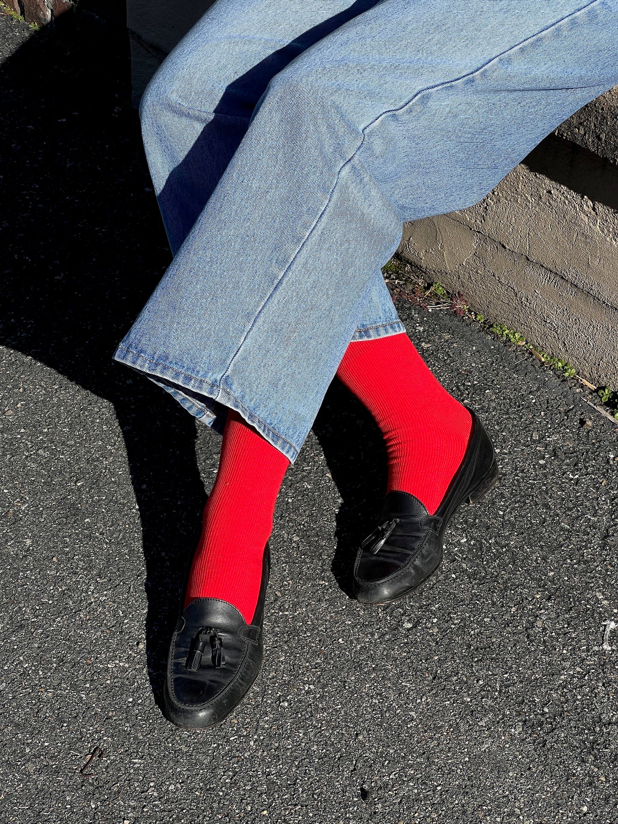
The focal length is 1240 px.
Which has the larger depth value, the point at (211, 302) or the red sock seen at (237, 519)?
The red sock seen at (237, 519)

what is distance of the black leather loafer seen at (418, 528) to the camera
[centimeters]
131.1 centimeters

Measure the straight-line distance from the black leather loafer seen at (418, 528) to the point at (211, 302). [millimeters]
370 millimeters

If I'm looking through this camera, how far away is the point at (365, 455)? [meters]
1.477 meters

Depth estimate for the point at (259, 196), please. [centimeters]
110.4 centimeters

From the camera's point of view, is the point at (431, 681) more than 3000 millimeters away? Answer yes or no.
No

